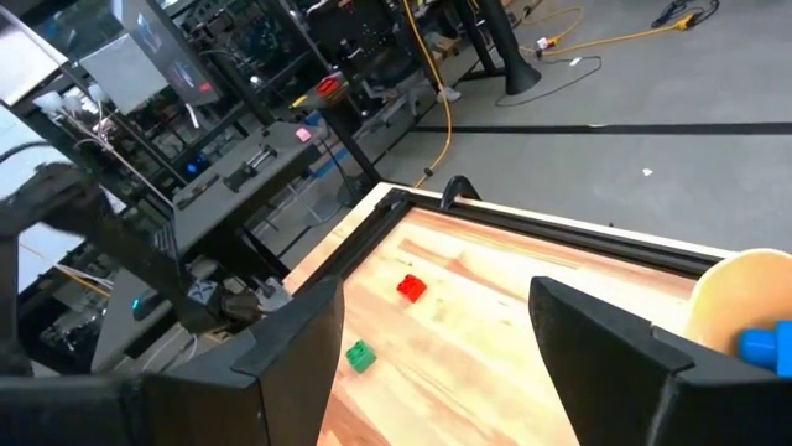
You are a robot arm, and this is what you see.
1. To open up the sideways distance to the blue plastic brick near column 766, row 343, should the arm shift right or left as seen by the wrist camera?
left
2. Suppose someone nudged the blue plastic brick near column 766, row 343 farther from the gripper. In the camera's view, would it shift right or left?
right
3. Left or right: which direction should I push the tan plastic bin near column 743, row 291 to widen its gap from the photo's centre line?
right
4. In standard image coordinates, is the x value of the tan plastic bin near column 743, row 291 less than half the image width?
no
